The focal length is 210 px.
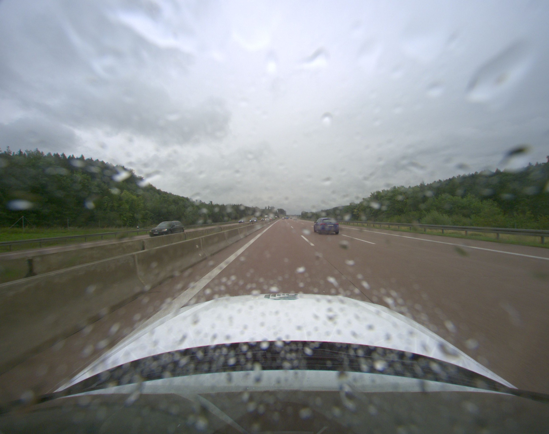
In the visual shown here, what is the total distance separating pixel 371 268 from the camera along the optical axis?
6.03 m

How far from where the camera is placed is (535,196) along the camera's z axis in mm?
37180

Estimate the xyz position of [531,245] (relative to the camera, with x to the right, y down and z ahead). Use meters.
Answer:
(12.06, 1.42, 9.78)

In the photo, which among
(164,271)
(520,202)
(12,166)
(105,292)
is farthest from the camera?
(520,202)

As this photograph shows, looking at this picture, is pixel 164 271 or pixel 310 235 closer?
pixel 164 271

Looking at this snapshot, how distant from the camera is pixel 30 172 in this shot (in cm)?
2889

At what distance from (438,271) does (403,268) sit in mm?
815

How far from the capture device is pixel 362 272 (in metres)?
5.57

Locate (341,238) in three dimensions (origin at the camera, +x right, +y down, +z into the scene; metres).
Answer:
(4.42, 1.55, 14.37)

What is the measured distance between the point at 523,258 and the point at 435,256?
2736mm

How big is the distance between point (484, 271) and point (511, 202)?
62.5 metres

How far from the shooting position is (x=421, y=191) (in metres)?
64.0

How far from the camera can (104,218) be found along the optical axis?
1687 inches

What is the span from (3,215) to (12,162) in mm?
7037

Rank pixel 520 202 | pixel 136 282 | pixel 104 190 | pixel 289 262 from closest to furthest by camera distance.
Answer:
pixel 136 282, pixel 289 262, pixel 104 190, pixel 520 202

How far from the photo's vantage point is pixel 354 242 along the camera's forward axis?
11883 mm

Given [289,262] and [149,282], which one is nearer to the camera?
[149,282]

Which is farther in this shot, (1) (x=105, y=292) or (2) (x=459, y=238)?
(2) (x=459, y=238)

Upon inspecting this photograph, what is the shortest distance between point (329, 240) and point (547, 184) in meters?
55.2

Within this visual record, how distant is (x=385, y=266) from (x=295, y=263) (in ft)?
8.90

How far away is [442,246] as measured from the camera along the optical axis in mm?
9962

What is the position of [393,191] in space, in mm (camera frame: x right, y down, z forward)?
(41766, -8813, 74416)

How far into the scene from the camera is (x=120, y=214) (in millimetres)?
46832
